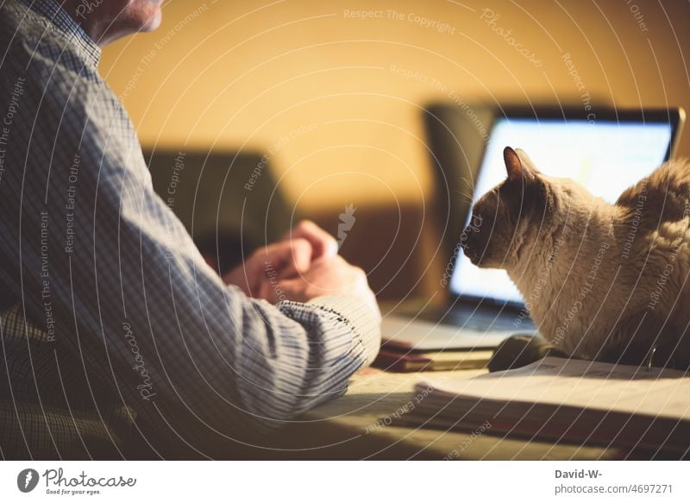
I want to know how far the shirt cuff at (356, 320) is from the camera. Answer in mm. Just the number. 1028
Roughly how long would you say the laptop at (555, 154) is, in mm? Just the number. 354
